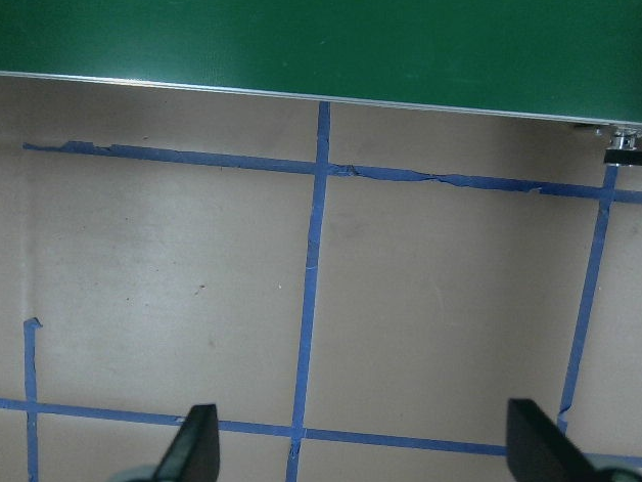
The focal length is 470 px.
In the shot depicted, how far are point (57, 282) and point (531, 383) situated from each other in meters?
0.434

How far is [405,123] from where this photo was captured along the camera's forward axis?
0.389m

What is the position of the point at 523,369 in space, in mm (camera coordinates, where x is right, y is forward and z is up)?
(183, 424, -116)

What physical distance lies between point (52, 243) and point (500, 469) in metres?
0.457

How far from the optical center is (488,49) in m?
0.313

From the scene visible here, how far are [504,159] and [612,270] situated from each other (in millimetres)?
138

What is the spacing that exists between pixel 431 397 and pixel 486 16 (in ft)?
1.033

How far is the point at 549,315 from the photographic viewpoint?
41.4 centimetres

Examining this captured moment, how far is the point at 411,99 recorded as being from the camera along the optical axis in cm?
31.6

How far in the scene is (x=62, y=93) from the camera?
15.48 inches

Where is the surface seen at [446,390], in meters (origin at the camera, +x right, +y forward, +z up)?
(0.114, 0.429, -0.136)

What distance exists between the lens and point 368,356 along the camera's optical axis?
1.397 feet

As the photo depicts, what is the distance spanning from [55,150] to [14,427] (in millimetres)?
265

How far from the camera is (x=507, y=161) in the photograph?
1.287 feet

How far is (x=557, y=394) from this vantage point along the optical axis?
0.427 metres

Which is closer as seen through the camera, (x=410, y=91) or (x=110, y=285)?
(x=410, y=91)

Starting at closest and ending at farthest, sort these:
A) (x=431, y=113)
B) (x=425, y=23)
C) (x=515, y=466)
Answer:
(x=515, y=466), (x=425, y=23), (x=431, y=113)

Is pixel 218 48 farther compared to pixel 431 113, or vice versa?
pixel 431 113

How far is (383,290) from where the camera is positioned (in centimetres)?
41.5

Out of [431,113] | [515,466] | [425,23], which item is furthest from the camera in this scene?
[431,113]

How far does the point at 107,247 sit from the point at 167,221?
2.29 inches

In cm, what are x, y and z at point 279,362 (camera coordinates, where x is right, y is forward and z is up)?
(-3.7, 42.9, -11.0)
